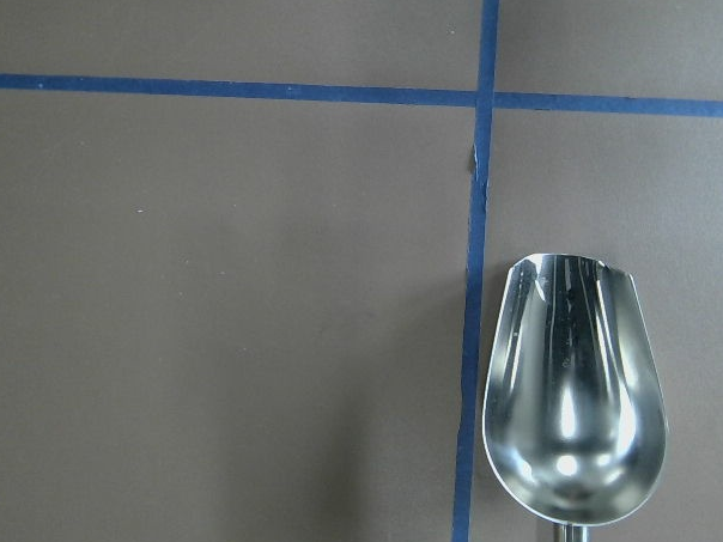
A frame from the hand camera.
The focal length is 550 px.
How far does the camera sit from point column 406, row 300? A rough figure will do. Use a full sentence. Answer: The distance from the camera to point column 406, row 300 comes out to 14 inches.
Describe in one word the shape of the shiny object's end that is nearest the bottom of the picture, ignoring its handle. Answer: Rounded
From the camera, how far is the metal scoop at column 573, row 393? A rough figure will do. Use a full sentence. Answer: The metal scoop at column 573, row 393 appears at a camera distance of 12 inches.
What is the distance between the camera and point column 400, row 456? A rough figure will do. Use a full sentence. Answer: From where the picture was taken, point column 400, row 456 is about 13 inches away.
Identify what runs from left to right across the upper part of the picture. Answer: It is a strip of blue tape.
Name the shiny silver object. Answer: A metal scoop
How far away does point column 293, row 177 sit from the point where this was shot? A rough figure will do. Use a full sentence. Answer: The estimated depth of point column 293, row 177 from the camera is 14 inches.
